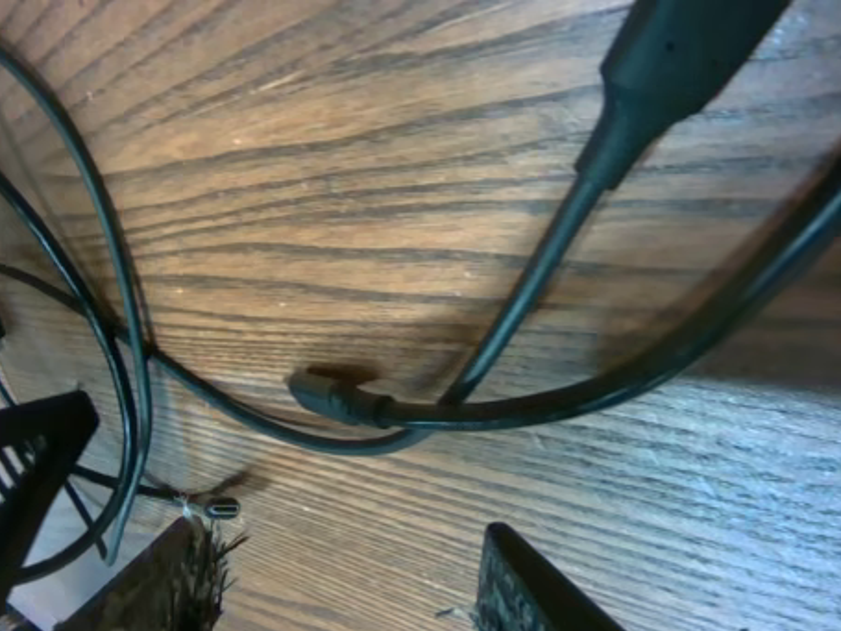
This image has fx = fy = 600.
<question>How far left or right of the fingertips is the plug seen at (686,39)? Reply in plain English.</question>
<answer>Roughly 3.9 cm to the right for the plug seen at (686,39).</answer>
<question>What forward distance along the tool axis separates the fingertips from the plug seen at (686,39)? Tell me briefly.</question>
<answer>0.6 cm forward.</answer>
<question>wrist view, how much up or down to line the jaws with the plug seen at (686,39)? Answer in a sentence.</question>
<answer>I'd say 7.3 cm up.</answer>
